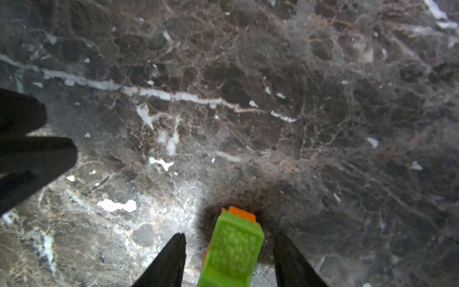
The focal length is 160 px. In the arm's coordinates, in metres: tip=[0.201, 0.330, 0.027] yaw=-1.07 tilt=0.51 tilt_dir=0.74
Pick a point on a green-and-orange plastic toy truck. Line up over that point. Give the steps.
Green-and-orange plastic toy truck: pixel (232, 248)
Spot straight below the gripper: (227, 239)
Error right in the image ≈ 0.005 m
Error up in the image ≈ 0.002 m
Image right, in the arm's axes = (cos(yaw), sin(yaw)) = (cos(-1.07), sin(-1.07)) = (0.480, -0.877)
Image up, in the arm's axes = (-sin(yaw), cos(yaw)) = (0.877, 0.480)
Move = error right × image right + error up × image up = 0.005 × (0.480, -0.877) + 0.002 × (0.877, 0.480) = (0.004, -0.003) m
New position = tip + move = (0.201, 0.330) + (0.004, -0.003) = (0.205, 0.327) m
Length of the move = √(0.004² + (-0.003)²) = 0.005 m
Lined up before the move (within 0.02 m)? 0.005 < 0.02, so yes
